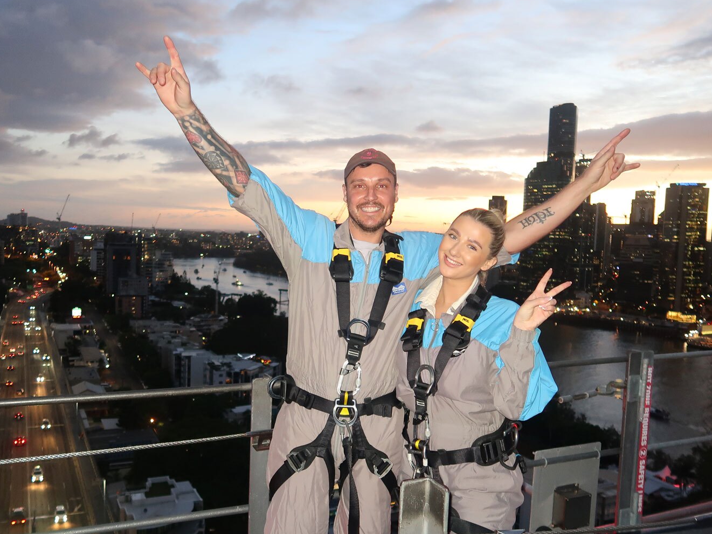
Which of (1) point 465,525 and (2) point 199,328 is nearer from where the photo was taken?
(1) point 465,525

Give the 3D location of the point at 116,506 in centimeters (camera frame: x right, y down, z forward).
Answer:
(-781, 781, 1852)

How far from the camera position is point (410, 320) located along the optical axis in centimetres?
181

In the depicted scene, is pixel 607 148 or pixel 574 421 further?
pixel 574 421

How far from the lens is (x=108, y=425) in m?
24.9

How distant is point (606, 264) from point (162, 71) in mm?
67535

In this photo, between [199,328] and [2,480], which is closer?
[2,480]

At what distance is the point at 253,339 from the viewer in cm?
3900

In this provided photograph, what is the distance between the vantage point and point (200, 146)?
1962 millimetres

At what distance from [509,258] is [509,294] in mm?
48625

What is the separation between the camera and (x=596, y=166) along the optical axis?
2.33 metres

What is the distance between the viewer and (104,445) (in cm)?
2254

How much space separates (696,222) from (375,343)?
84222mm

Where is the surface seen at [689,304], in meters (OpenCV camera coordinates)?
(33.19, 3.77, 60.47)

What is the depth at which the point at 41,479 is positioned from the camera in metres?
21.1

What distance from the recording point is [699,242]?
232ft

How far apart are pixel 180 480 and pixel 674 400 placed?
25.1 m

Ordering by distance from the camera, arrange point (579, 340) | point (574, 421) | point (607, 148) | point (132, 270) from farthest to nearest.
point (132, 270) → point (579, 340) → point (574, 421) → point (607, 148)

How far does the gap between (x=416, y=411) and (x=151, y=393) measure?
879 mm

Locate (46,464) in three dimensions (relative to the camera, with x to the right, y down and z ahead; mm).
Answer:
(-12529, 7987, 22962)

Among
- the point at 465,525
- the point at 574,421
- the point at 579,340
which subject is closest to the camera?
the point at 465,525

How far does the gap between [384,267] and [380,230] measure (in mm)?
183

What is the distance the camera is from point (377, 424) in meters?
1.84
